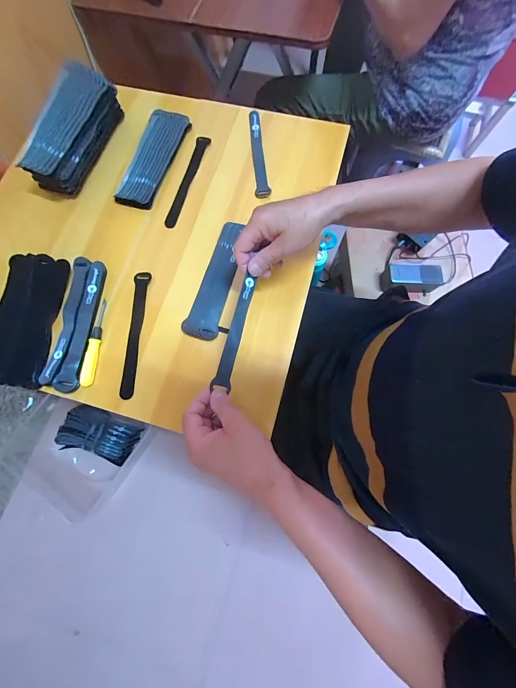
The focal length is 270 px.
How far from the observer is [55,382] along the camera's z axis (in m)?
0.38

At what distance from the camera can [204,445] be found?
0.926ft

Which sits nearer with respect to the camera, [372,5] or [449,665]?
[449,665]

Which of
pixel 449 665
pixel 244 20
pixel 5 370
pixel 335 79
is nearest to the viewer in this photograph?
pixel 449 665

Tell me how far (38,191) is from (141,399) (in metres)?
0.43

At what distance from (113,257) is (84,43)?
667 mm

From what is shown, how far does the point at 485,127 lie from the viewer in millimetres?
962

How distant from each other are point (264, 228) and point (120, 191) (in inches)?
11.86

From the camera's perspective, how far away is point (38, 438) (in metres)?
0.81

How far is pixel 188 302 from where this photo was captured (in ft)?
1.40

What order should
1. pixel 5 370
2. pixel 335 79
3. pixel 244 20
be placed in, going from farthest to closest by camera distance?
pixel 335 79, pixel 244 20, pixel 5 370

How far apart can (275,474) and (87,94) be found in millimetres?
640

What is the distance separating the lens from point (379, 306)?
47.5 centimetres

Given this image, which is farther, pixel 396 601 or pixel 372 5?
pixel 372 5

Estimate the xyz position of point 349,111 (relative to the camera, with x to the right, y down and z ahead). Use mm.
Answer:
(216, -544, 628)

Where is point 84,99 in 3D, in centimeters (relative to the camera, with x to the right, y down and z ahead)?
(-28.4, -40.0, 44.3)

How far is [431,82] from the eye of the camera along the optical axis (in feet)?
1.80

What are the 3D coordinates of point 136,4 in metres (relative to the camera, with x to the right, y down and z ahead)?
(-0.248, -0.692, 0.549)

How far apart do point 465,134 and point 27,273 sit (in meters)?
1.64

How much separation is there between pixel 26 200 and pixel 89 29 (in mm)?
493

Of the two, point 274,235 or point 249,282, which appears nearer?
point 274,235

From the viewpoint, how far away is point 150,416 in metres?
0.39

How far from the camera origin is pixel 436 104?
0.57 meters
